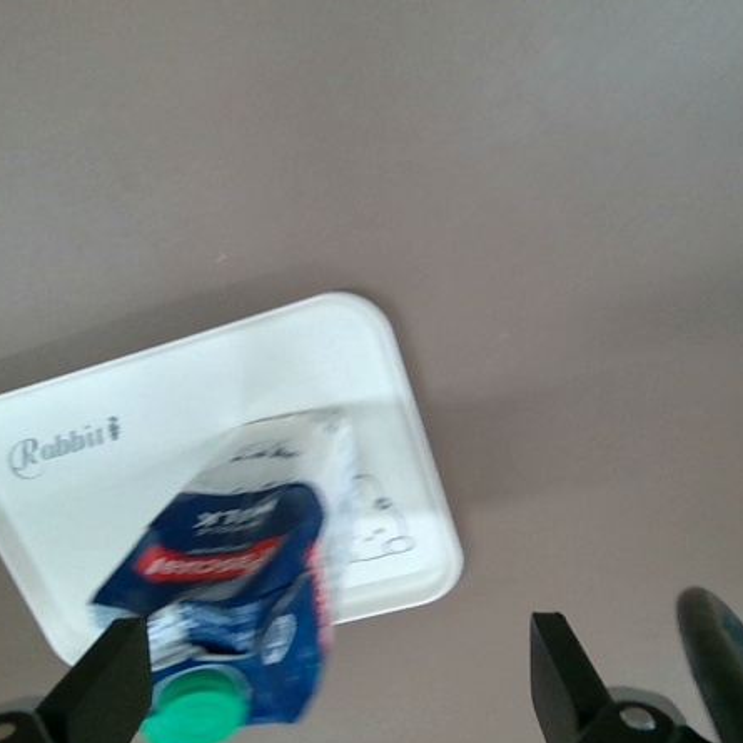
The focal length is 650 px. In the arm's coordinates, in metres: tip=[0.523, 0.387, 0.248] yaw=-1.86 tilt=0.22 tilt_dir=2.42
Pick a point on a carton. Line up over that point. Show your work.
Carton: pixel (229, 590)
Going straight down, the gripper lands at: (397, 366)
Gap right in the image ≈ -0.040 m
Gap up in the image ≈ -0.015 m
Image right, in the arm's axes = (cos(yaw), sin(yaw)) = (cos(-1.86), sin(-1.86)) = (-0.285, -0.958)
Image up, in the arm's axes = (-sin(yaw), cos(yaw)) = (0.958, -0.285)
Move = gap right * image right + gap up * image up = -0.040 * (-0.285, -0.958) + (-0.015) * (0.958, -0.285) = (-0.003, 0.043) m
Target = tip + move = (0.523, 0.387) + (-0.003, 0.043) = (0.520, 0.430) m
Length of the move = sqrt((-0.003)^2 + 0.043^2) = 0.043 m
Already lined up (within 0.02 m)? 0.043 >= 0.02, so no
